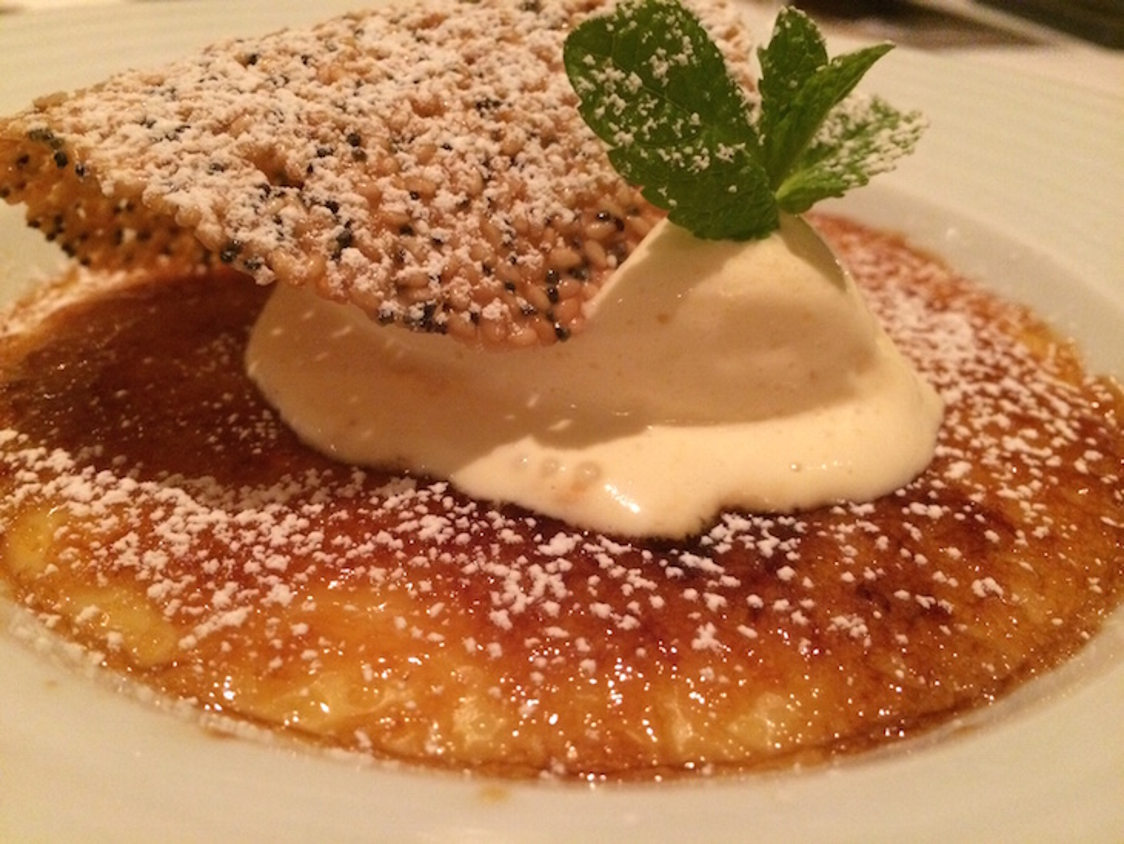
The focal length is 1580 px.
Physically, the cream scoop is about 71 mm in length.
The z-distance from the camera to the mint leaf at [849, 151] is 176 mm.
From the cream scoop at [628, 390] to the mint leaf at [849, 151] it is 37 mm.
